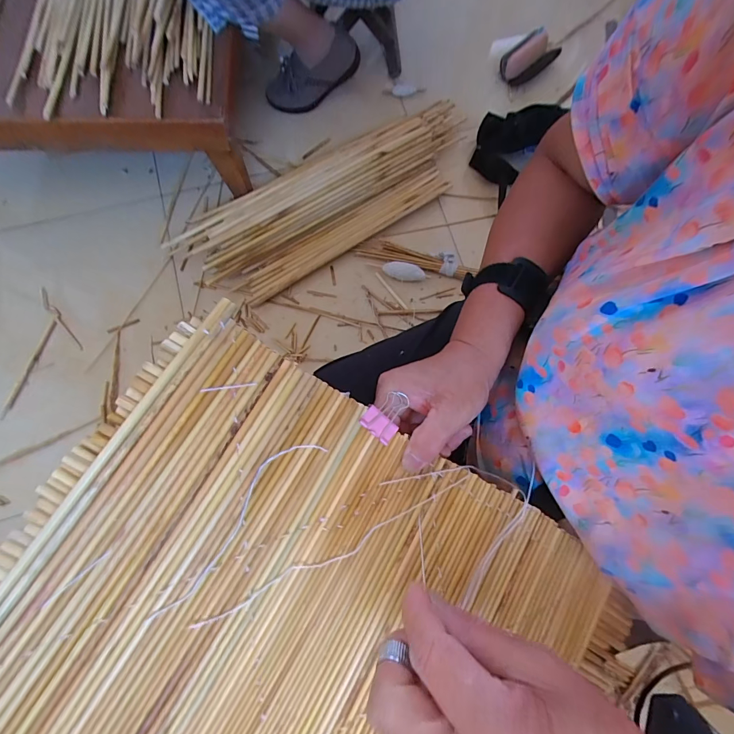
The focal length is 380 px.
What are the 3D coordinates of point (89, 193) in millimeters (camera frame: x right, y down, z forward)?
(-610, -382, 825)

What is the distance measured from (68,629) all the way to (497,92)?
1304 mm

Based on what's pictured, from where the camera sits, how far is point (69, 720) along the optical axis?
20.5 cm

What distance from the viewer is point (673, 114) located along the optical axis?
7.69 inches

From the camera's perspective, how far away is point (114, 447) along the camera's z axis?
220 millimetres

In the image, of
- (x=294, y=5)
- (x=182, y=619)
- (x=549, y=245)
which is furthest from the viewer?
(x=294, y=5)

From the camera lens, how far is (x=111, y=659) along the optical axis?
21.2 centimetres

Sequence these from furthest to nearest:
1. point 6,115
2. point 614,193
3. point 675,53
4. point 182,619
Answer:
point 6,115 > point 614,193 > point 182,619 > point 675,53

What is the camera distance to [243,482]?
236mm

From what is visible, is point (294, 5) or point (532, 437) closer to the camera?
point (532, 437)

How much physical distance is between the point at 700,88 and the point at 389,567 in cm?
31.4

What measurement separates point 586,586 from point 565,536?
1.53 inches

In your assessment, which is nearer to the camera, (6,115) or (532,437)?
(532,437)

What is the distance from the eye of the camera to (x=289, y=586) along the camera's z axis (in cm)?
23.7

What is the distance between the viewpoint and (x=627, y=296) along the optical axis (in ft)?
0.675

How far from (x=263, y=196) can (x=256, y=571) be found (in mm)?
699

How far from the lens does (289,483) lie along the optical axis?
0.793ft

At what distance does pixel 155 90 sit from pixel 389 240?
18.49 inches

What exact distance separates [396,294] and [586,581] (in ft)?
2.001

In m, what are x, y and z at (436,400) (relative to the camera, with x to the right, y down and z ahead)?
(0.049, 0.024, 0.264)

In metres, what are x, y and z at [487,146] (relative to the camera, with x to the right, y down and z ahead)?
(0.266, -0.487, 0.828)

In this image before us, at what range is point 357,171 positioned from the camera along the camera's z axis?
0.768m

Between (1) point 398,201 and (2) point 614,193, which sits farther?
(1) point 398,201
